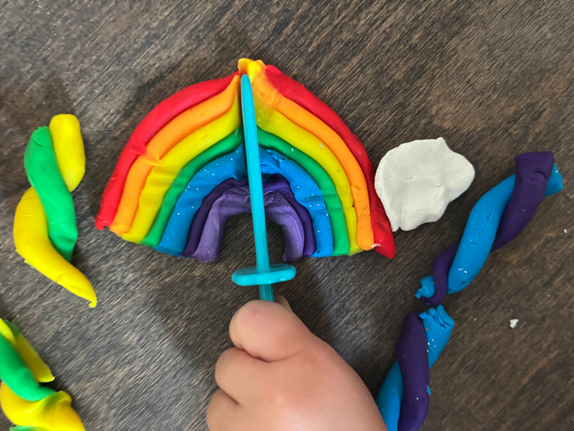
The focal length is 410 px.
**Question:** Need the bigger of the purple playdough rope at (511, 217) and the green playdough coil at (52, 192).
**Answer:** purple playdough rope

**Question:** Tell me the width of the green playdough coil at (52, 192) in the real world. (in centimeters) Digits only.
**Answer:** 1.1

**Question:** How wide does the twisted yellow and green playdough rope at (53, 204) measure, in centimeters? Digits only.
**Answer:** 2.0

